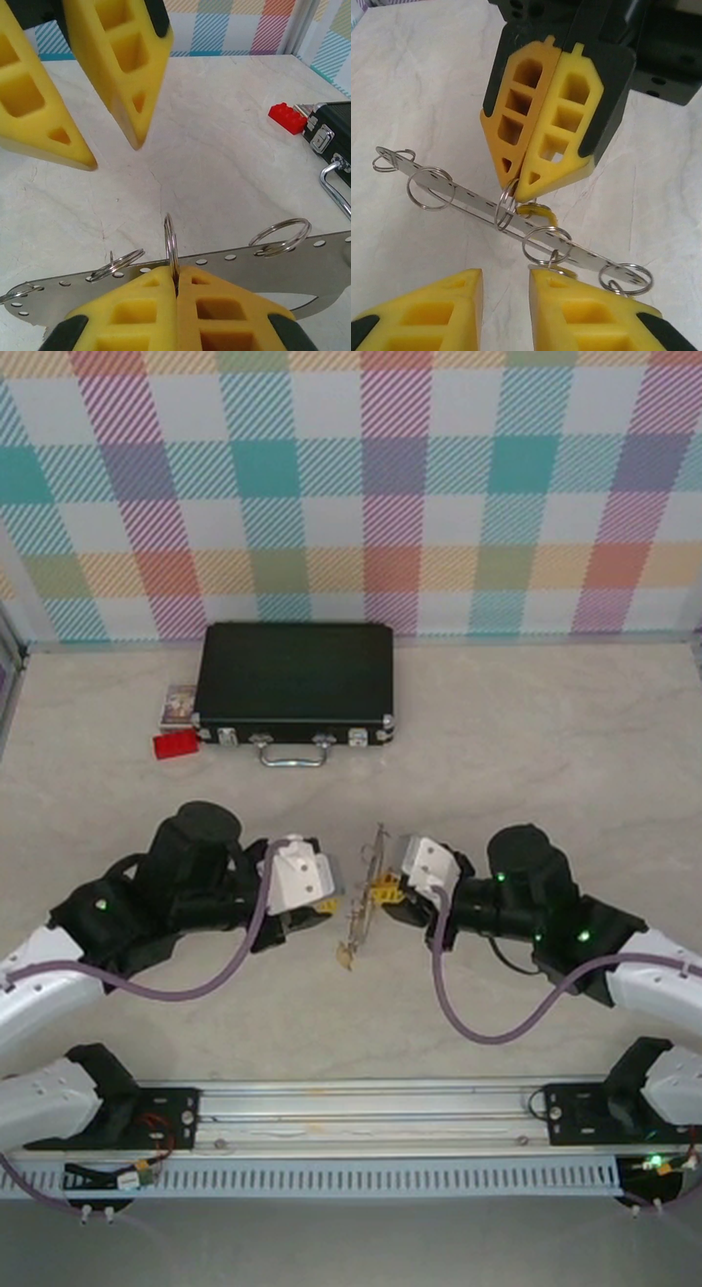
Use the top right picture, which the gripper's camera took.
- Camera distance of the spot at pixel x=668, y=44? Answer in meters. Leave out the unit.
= 0.117
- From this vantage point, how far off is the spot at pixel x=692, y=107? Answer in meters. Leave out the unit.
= 0.358
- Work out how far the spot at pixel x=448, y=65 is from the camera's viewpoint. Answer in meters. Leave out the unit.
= 0.493
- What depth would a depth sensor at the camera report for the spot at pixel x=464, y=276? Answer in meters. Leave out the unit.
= 0.083
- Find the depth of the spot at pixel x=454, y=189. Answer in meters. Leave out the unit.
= 0.132
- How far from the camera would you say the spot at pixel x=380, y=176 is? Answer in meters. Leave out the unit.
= 0.397
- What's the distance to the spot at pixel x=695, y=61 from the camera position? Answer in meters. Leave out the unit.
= 0.120
